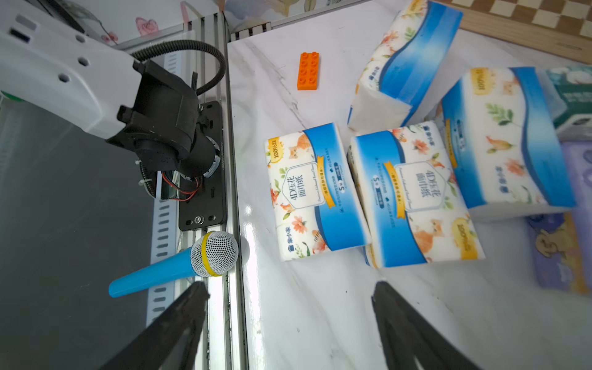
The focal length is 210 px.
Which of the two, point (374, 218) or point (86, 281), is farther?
point (86, 281)

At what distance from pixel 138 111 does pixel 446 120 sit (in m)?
0.309

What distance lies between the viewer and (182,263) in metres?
0.252

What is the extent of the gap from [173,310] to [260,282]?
0.204m

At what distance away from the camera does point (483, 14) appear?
292 mm

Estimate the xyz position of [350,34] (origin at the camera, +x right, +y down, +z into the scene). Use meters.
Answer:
(0.107, -0.231, 0.360)

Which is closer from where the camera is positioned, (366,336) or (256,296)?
(366,336)

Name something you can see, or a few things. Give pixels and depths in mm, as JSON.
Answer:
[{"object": "blue toy microphone", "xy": [179, 266], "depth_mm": 253}, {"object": "orange toy brick", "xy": [308, 71], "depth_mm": 341}]

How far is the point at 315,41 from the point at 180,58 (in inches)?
10.55

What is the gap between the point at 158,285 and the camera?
265mm

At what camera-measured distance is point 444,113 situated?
0.231 m

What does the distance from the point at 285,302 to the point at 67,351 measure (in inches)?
11.95

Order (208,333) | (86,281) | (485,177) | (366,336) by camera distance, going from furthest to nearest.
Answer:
(86,281)
(208,333)
(366,336)
(485,177)

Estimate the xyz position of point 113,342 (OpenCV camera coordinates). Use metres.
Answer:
(-0.231, 0.202, 0.272)

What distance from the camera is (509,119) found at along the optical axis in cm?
18.8

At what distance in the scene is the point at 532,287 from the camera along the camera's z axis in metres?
0.219

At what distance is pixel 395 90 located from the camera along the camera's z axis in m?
0.214

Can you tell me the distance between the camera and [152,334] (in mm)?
66
